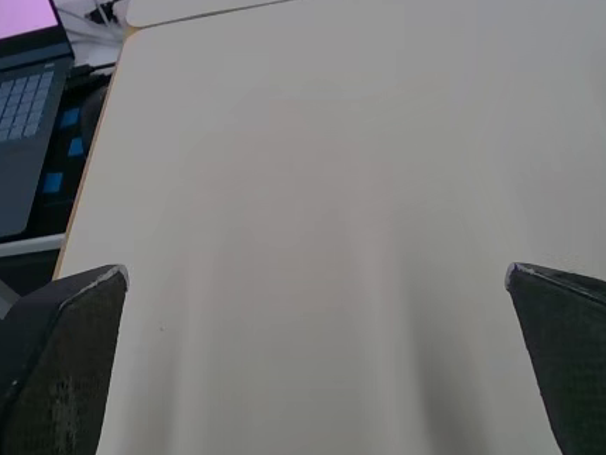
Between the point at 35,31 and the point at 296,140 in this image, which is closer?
the point at 296,140

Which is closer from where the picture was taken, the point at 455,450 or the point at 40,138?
the point at 455,450

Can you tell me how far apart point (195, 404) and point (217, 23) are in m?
0.21

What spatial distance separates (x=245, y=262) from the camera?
0.20 metres

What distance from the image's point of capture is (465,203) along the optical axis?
0.651 ft

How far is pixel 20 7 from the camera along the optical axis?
517mm

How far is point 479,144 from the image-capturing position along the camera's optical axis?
0.702 ft

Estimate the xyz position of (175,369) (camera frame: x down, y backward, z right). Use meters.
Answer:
(0.046, -0.177, -0.041)

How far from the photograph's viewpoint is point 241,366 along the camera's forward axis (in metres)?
0.17

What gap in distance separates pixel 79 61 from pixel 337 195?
0.47m

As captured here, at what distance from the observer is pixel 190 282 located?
196 mm

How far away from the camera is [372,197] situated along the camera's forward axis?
20.6 centimetres

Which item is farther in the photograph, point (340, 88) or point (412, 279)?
point (340, 88)

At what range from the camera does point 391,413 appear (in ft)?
0.52

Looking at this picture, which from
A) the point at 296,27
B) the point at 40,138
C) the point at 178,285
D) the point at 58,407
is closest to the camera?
the point at 58,407

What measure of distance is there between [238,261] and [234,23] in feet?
0.51

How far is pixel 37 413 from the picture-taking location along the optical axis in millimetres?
61

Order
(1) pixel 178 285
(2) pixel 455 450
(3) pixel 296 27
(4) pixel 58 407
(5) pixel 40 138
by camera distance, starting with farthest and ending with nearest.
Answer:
(5) pixel 40 138 → (3) pixel 296 27 → (1) pixel 178 285 → (2) pixel 455 450 → (4) pixel 58 407

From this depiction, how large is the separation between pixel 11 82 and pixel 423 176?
481 millimetres

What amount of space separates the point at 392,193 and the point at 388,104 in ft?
0.16

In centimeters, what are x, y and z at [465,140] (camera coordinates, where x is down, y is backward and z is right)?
(-3.4, -21.7, 6.2)

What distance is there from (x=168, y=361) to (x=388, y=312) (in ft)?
0.24

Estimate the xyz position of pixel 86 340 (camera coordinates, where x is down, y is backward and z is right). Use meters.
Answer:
(0.016, -0.077, -0.031)
